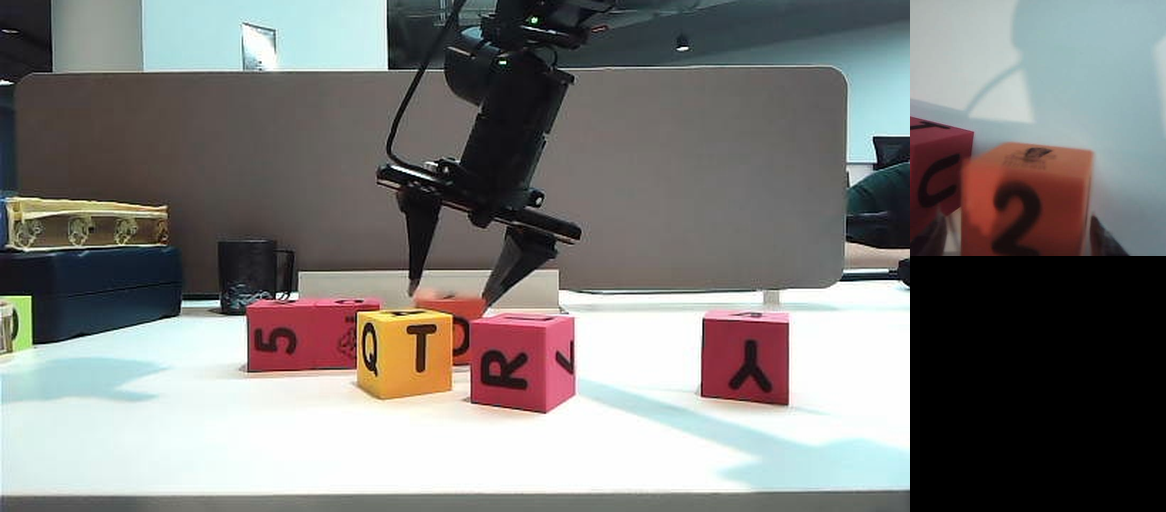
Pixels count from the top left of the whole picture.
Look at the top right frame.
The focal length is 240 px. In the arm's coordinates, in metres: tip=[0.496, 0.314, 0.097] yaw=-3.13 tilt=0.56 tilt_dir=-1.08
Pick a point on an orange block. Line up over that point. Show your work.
Orange block: pixel (1027, 198)
Spot straight below the gripper: (1017, 221)
Error right in the picture ≈ 0.005 m
Error up in the picture ≈ 0.010 m
Picture right, in the arm's axes = (cos(yaw), sin(yaw)) = (cos(-3.13), sin(-3.13)) = (-1.000, -0.012)
Picture up, in the arm's axes = (-sin(yaw), cos(yaw)) = (0.012, -1.000)
Move = error right * picture right + error up * picture up = 0.005 * (-1.000, -0.012) + 0.010 * (0.012, -1.000) = (-0.005, -0.010) m
New position = tip + move = (0.496, 0.314) + (-0.005, -0.010) = (0.491, 0.304) m
Distance to move = sqrt((-0.005)^2 + (-0.010)^2) = 0.011 m
Lined up before the move (within 0.02 m)? 0.011 < 0.02, so yes
